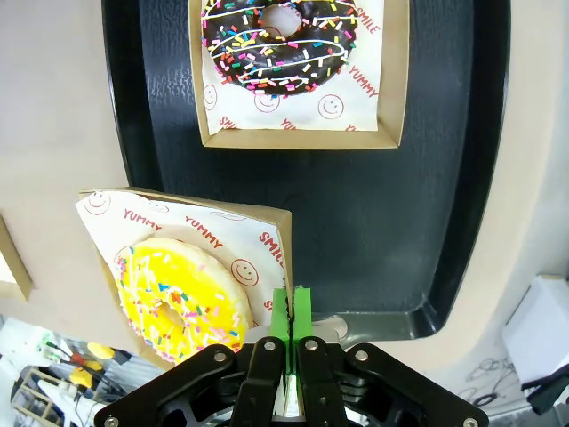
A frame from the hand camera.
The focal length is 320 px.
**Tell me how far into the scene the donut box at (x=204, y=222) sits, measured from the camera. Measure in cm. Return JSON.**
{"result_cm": 14.2}

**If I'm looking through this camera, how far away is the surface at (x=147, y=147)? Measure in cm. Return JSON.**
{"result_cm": 24.1}

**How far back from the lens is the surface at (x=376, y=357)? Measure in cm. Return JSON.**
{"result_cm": 9.4}

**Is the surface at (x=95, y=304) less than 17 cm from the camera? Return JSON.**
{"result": false}

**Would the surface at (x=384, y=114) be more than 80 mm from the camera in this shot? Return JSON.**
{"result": true}

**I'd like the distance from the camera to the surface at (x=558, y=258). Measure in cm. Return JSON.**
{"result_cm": 127.7}

